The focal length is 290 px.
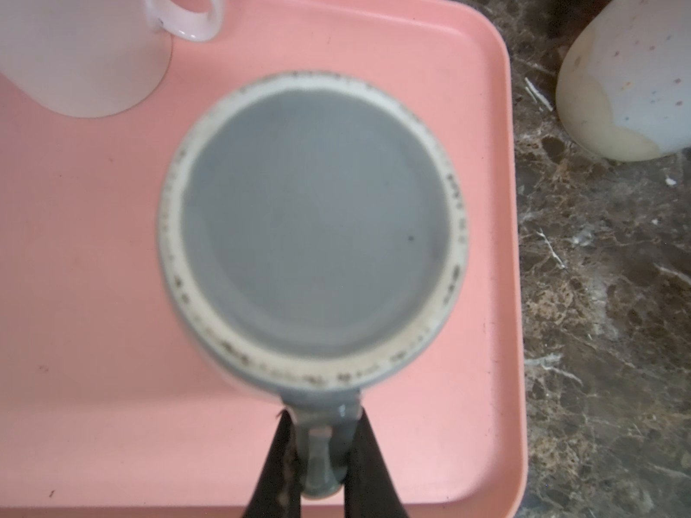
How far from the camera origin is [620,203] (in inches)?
7.91

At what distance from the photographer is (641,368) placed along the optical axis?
0.186 m

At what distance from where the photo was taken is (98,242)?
0.130 meters

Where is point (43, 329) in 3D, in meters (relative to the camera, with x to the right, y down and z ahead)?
(-0.139, 0.030, 0.121)

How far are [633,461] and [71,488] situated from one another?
0.286 m

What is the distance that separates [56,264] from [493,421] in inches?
9.02

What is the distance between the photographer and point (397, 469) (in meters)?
0.146

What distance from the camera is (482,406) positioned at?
160mm

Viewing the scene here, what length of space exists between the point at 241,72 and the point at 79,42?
2.78 inches

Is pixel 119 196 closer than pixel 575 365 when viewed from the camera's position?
Yes

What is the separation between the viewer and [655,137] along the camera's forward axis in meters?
0.167

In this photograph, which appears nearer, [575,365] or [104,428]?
[104,428]

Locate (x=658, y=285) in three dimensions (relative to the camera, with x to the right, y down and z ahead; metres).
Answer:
(0.193, 0.016, 0.197)

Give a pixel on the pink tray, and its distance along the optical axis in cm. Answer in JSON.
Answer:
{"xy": [45, 269], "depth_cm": 12.4}

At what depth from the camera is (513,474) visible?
149mm

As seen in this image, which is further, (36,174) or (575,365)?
(575,365)

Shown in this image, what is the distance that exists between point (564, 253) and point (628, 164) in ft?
0.261

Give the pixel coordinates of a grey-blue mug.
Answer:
(315,225)

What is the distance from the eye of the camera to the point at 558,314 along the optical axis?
180mm
